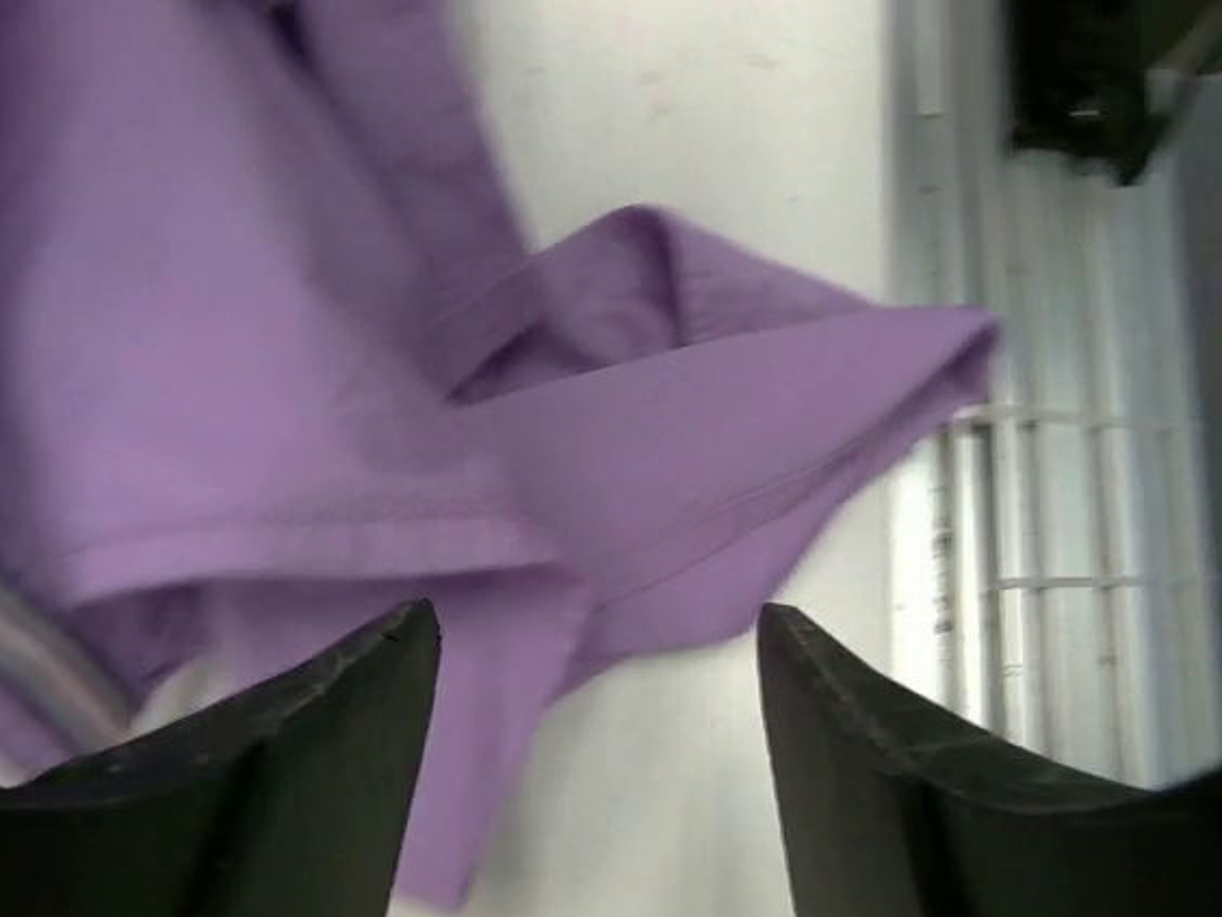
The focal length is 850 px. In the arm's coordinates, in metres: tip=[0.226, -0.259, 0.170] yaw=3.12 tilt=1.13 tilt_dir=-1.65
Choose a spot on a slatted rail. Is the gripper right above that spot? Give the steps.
Slatted rail: pixel (1056, 586)
Where the gripper would land: (559, 682)
Gap right in the picture: about 0.194 m
Gap up in the picture: about 0.040 m
Picture right, in the arm's axes = (cos(yaw), sin(yaw)) = (cos(3.12), sin(3.12)) = (-1.000, 0.022)
Picture up, in the arm's axes = (-sin(yaw), cos(yaw)) = (-0.022, -1.000)
Move = gap right * picture right + gap up * picture up = 0.194 * (-1.000, 0.022) + 0.040 * (-0.022, -1.000) = (-0.195, -0.036) m
Target = tip + move = (0.226, -0.259) + (-0.195, -0.036) = (0.031, -0.295) m
Distance to move = sqrt((-0.195)^2 + (-0.036)^2) = 0.198 m
Lined up (within 0.02 m)? 0.198 >= 0.02, so no
